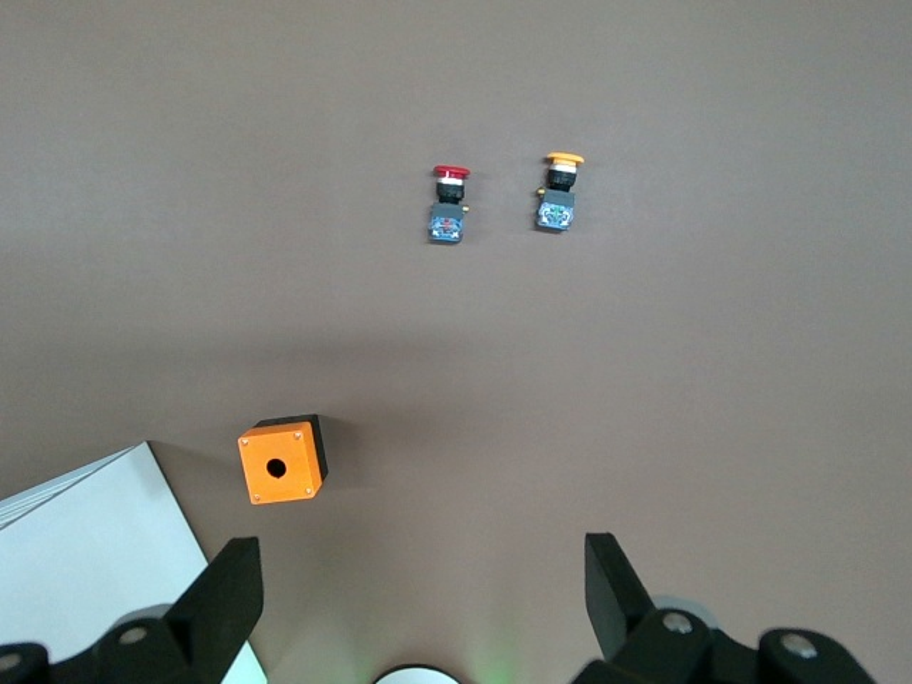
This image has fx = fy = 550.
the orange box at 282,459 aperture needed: 86 mm
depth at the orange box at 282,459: 593 mm
